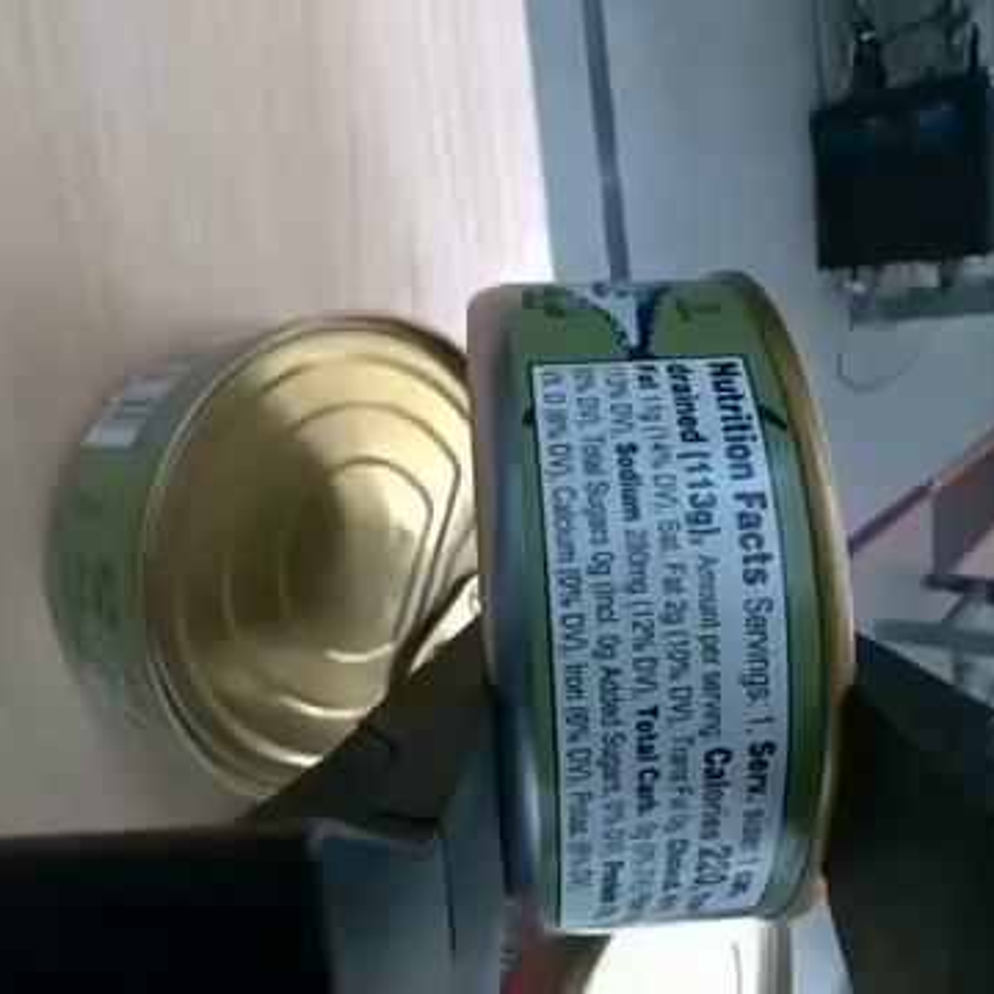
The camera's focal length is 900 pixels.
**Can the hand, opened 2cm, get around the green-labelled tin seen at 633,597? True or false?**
False.

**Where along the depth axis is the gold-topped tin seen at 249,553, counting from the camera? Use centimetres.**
It's roughly 13.9cm from the lens.

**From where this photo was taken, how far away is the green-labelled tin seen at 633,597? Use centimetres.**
It's about 8.2cm away.

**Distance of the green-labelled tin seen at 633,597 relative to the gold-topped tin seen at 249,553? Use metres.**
0.080m or so.

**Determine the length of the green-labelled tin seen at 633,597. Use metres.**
I'd put the green-labelled tin seen at 633,597 at 0.068m.

